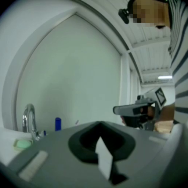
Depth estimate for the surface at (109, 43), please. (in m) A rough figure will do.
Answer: roughly 1.00 m
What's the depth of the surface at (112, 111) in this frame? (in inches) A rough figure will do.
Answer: roughly 38 in
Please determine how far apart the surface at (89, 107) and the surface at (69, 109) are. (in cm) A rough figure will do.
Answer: roughly 23 cm
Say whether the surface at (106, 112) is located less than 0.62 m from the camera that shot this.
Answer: nope
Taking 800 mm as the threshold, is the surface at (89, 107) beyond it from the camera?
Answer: nope
